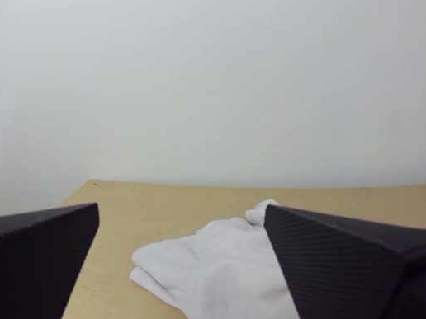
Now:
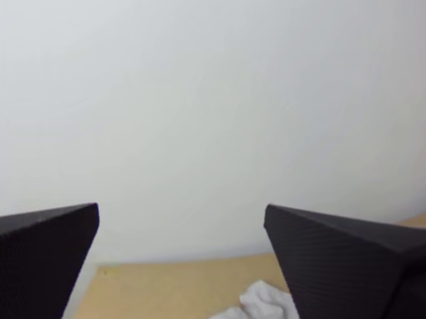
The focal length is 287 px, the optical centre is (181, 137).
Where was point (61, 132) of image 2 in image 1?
[76, 30]
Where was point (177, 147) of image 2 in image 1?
[191, 54]
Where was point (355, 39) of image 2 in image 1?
out of view
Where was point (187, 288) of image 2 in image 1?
[181, 206]
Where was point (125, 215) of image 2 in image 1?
[125, 123]
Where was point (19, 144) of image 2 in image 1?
[31, 42]
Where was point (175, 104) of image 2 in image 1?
[194, 11]
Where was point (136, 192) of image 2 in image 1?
[141, 98]
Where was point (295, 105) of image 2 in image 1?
[312, 31]
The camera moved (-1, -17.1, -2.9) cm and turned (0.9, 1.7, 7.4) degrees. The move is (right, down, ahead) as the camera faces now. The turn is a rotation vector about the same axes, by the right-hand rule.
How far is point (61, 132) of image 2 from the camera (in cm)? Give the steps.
Same point in image 1: (76, 30)
Lens distortion: too large to triangulate
Estimated depth ≈ 55.4 cm
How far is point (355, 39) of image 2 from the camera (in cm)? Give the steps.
Same point in image 1: out of view, so can't triangulate
Estimated depth ≈ 51.3 cm
